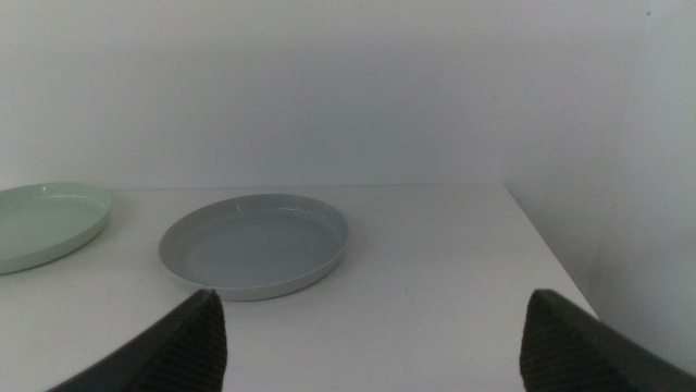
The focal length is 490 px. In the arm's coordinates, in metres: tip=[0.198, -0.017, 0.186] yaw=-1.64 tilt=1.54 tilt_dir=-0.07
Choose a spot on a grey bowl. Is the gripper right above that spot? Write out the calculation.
Grey bowl: at (256, 245)
Spot straight below the gripper: below the image
Error right in the image ≈ -0.107 m
Error up in the image ≈ 0.356 m
Image right, in the arm's axes = (cos(yaw), sin(yaw)) = (cos(-1.64), sin(-1.64)) = (-0.069, -0.998)
Image up, in the arm's axes = (-sin(yaw), cos(yaw)) = (0.998, -0.069)
Move = error right × image right + error up × image up = -0.107 × (-0.069, -0.998) + 0.356 × (0.998, -0.069) = (0.363, 0.082) m
New position = tip + move = (0.198, -0.017) + (0.363, 0.082) = (0.561, 0.065) m
Distance to move = √(0.363² + 0.082²) = 0.372 m
Lined up (within 0.02 m)? 0.372 ≥ 0.02, so no
